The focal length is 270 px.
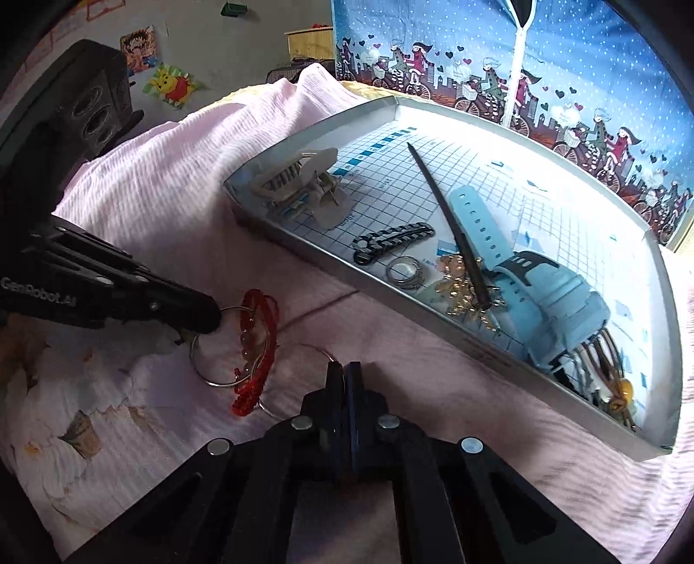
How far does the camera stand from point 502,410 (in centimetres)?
9.8

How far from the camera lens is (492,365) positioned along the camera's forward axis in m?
0.103

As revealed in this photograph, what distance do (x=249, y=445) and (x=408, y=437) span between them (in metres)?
0.048

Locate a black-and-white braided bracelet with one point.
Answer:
(391, 241)

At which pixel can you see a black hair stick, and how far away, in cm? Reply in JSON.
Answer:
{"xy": [461, 240], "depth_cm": 13.2}

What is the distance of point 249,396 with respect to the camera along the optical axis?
9.7 centimetres

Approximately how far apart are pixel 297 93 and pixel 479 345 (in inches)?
13.57

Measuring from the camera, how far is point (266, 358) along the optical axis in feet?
0.364

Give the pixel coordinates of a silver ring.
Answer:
(406, 271)

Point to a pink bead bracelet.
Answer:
(248, 339)

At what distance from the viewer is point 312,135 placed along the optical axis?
0.662 feet

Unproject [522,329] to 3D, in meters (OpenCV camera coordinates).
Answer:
(0.090, 0.014, 0.112)

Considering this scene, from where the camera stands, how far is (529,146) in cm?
19.5

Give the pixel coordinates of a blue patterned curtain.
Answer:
(564, 64)

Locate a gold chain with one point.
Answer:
[455, 281]

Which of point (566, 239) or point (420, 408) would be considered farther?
point (566, 239)

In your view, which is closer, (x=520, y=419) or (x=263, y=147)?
(x=520, y=419)

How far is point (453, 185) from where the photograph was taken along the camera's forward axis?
184 millimetres

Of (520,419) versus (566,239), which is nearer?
(520,419)

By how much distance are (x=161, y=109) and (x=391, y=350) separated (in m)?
2.109

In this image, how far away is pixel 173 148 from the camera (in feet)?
0.651

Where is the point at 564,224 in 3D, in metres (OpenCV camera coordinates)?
(0.189, -0.067, 0.162)

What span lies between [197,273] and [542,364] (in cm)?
18.0
